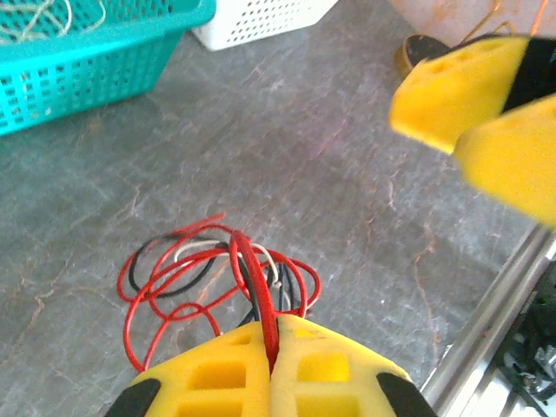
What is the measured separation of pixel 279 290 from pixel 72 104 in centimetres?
22.8

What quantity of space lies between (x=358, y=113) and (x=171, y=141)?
0.789 ft

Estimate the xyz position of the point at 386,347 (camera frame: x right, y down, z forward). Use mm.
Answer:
(100, 123, 303)

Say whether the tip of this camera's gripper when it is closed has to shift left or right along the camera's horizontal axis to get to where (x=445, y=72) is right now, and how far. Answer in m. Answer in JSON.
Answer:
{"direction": "right", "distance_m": 0.071}

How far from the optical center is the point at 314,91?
422 millimetres

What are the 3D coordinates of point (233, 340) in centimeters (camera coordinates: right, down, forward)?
(-0.9, 3.0, 7.7)

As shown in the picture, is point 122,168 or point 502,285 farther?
point 502,285

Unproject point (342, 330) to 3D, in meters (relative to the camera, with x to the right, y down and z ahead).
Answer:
(0.060, 0.105, 0.295)

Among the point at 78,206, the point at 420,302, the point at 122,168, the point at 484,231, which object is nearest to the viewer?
the point at 78,206

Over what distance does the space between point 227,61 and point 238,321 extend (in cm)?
28.7

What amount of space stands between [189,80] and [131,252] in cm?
19.6

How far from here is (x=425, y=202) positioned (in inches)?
15.90

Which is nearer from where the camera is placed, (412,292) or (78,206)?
(78,206)

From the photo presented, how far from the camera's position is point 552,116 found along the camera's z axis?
94 mm

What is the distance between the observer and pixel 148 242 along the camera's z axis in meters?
0.269

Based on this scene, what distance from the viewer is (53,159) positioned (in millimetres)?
272

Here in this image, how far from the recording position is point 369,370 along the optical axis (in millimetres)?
64

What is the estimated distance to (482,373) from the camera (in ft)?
1.071

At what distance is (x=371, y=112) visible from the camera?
1.456 ft

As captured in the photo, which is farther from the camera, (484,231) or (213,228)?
(484,231)

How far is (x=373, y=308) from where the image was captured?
1.034 feet

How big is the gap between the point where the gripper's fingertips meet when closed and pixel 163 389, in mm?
40

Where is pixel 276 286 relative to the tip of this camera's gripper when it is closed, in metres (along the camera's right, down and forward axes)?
(0.001, 0.031, 0.198)

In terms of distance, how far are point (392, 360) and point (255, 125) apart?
0.859 ft

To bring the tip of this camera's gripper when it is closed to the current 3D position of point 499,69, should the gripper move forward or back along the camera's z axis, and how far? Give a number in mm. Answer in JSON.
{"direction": "forward", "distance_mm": 50}

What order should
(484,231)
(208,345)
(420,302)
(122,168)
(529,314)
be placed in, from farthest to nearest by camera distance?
1. (484,231)
2. (529,314)
3. (420,302)
4. (122,168)
5. (208,345)

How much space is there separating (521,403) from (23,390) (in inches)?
16.41
